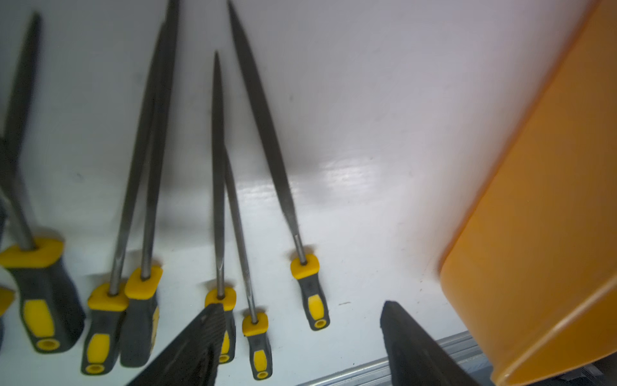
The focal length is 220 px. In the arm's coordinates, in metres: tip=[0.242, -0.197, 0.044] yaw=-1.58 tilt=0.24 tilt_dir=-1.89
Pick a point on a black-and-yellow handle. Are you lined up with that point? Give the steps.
Black-and-yellow handle: pixel (52, 314)
Going straight down, the gripper lands at: (291, 248)
Error right in the picture: about -0.110 m
Error up in the picture: about -0.002 m
Picture right, in the arm's axes = (cos(yaw), sin(yaw)) = (cos(-1.58), sin(-1.58)) = (-0.009, -1.000)
Picture up, in the arm's axes = (-sin(yaw), cos(yaw)) = (1.000, -0.009)
Move = error right * picture right + error up * picture up = -0.110 * (-0.009, -1.000) + (-0.002) * (1.000, -0.009) = (-0.001, 0.110) m
Target = tip + move = (0.242, -0.197) + (-0.001, 0.110) = (0.241, -0.087) m
Distance to move = sqrt((-0.001)^2 + 0.110^2) = 0.110 m
Lined up (within 0.02 m)? 0.110 >= 0.02, so no
